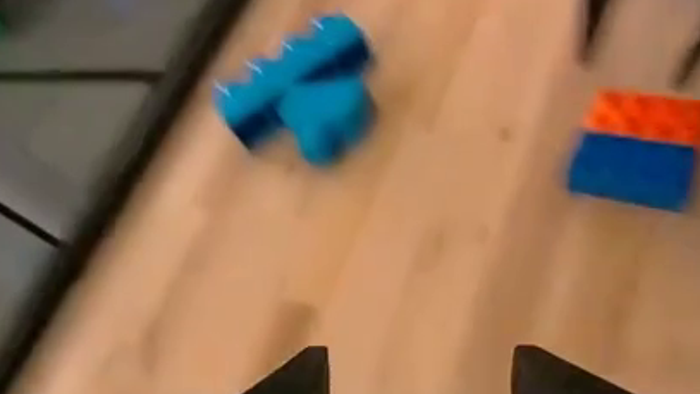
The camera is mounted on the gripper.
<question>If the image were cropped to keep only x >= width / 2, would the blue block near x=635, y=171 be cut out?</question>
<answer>no</answer>
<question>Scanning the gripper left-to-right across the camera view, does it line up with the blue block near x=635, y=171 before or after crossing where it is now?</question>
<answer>after</answer>
